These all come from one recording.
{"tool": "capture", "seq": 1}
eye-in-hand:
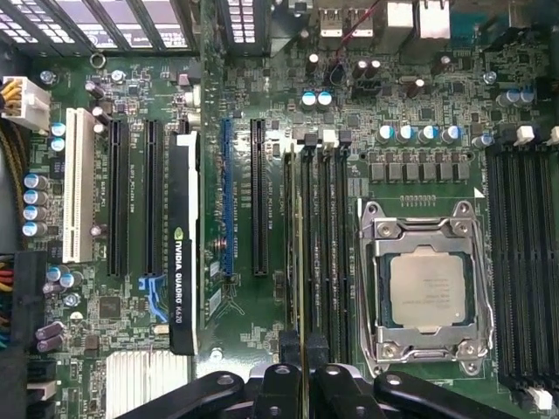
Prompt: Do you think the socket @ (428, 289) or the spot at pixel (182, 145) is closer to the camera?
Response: spot at pixel (182, 145)

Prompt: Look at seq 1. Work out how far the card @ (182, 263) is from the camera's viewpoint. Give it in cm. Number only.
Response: 13.3

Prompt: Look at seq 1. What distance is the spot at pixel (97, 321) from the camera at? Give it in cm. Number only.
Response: 19.7

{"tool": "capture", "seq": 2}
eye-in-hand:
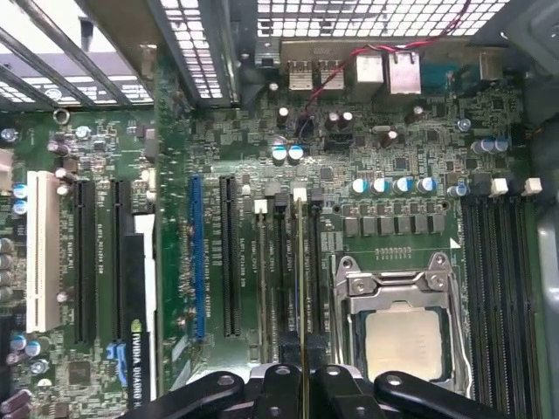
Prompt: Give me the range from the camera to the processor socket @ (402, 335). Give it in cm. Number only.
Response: 19.5

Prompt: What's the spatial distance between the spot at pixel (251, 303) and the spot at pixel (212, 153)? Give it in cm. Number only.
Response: 9.0

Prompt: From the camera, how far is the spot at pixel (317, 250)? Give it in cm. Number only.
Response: 20.0

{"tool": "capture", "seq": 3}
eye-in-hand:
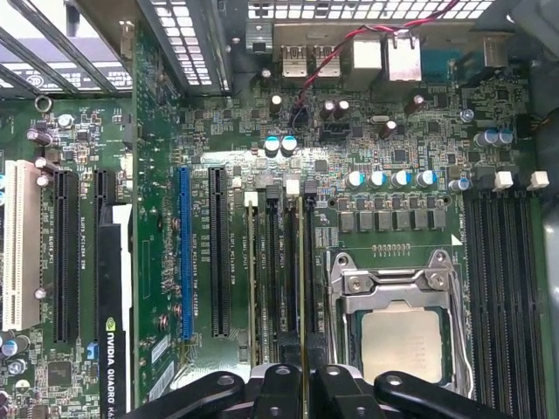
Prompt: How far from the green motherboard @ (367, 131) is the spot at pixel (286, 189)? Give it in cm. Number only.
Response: 6.3

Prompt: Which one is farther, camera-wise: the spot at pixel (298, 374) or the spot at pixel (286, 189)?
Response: spot at pixel (286, 189)

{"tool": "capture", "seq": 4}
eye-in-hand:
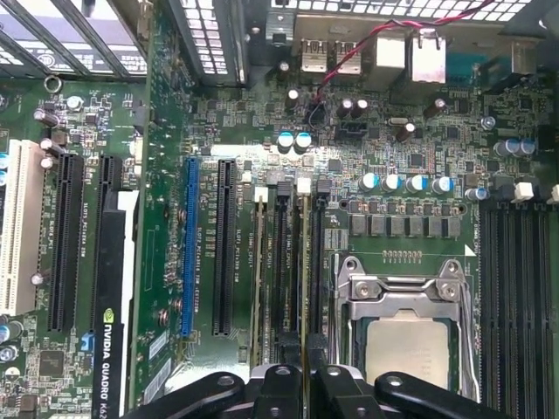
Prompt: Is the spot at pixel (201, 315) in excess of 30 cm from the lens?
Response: no

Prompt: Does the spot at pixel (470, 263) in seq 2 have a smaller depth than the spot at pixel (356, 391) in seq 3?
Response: no

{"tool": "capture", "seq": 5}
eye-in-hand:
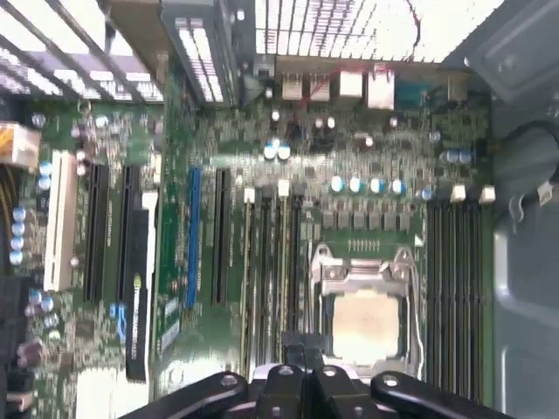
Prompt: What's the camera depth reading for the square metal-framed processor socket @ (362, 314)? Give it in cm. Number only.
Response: 22.4

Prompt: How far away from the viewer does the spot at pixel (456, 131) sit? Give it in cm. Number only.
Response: 24.3

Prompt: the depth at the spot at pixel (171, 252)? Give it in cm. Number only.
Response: 17.9

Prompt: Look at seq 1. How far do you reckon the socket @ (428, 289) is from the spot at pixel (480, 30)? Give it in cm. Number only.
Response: 16.2

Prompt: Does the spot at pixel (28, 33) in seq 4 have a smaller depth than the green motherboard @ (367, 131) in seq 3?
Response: yes

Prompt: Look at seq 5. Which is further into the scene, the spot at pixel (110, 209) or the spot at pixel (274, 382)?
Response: spot at pixel (110, 209)

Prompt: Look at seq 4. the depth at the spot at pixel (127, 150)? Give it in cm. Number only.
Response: 18.5

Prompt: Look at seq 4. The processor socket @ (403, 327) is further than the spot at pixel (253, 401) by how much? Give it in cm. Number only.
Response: 7.7

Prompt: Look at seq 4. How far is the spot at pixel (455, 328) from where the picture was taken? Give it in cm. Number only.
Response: 18.2

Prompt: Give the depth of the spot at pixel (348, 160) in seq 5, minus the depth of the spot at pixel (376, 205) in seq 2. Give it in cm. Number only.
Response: 3.3

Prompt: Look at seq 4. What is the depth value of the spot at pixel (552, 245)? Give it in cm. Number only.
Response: 19.2

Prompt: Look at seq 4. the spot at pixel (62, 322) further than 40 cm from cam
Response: no

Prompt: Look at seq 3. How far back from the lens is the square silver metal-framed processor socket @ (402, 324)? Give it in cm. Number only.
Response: 18.5

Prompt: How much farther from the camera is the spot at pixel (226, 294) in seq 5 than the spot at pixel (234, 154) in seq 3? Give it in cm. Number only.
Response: 3.4

